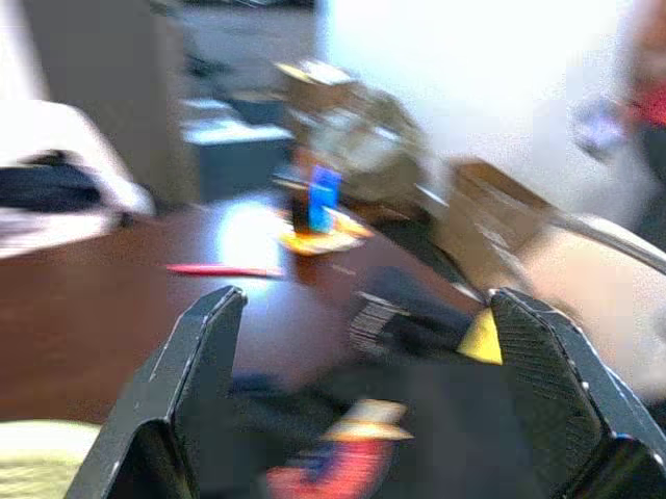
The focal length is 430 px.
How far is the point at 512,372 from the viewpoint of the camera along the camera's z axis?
99mm

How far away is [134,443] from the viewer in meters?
0.064

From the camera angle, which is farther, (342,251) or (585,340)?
(342,251)

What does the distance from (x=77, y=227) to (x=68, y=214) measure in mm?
31

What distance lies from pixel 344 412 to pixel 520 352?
22.4 cm

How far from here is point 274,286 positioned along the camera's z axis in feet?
1.678

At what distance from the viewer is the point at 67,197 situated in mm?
785

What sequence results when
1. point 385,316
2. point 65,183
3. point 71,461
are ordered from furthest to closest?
point 65,183 > point 385,316 > point 71,461

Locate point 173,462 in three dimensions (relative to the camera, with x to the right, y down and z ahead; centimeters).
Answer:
(-2.7, 3.5, 7.0)

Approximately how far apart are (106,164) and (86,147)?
5.3 centimetres

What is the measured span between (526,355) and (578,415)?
0.068ft

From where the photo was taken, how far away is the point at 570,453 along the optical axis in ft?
0.243

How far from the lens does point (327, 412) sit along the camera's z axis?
30.6 cm

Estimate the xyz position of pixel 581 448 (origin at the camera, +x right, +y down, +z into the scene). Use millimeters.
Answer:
(41, 34, 71)

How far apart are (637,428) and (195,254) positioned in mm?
539

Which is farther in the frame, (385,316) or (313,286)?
(313,286)

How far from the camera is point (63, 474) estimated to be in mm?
237

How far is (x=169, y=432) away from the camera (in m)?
0.068

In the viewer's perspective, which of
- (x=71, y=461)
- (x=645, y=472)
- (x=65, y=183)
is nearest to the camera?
(x=645, y=472)

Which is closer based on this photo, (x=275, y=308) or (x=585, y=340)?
(x=585, y=340)

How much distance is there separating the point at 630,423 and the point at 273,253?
51.8cm

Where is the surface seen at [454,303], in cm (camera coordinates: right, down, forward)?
(14.4, 6.6, 51.4)

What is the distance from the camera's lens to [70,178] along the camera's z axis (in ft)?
2.665
